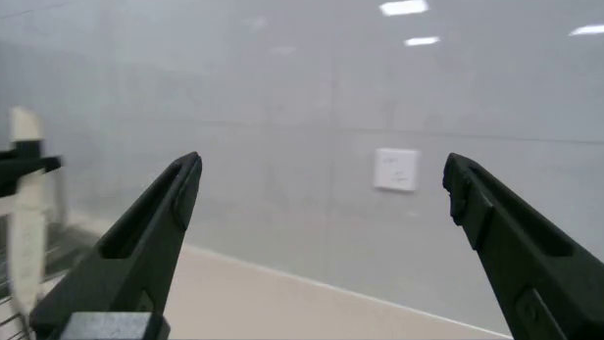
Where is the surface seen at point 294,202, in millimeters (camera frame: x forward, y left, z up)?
(810, 21, -82)

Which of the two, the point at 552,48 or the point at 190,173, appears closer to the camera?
the point at 190,173

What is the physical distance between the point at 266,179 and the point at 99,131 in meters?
0.682

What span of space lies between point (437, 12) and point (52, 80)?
4.289ft

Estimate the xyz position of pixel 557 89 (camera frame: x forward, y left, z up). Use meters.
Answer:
(0.547, -0.440, 0.139)

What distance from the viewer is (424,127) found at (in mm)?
652

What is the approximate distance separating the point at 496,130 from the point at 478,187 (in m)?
0.593

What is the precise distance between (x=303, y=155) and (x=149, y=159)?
0.542m

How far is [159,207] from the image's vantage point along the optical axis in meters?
0.089

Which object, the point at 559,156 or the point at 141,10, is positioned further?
the point at 141,10

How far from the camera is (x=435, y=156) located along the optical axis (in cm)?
65.1

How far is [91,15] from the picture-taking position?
3.344 ft

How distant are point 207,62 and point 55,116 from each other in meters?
0.770

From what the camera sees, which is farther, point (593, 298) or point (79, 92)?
point (79, 92)

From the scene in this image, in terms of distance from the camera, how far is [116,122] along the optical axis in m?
1.054

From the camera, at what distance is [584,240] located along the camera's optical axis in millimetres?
568

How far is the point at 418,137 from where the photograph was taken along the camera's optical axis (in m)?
0.660

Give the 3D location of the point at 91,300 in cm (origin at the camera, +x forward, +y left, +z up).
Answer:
(6.2, 4.1, -2.6)

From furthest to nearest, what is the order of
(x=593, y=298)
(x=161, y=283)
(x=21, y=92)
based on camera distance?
(x=21, y=92) > (x=161, y=283) > (x=593, y=298)

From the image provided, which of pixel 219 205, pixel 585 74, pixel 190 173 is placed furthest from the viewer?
pixel 219 205

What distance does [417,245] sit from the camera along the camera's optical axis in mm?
698

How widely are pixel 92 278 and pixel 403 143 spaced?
664mm

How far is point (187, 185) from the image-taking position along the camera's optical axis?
10.4cm
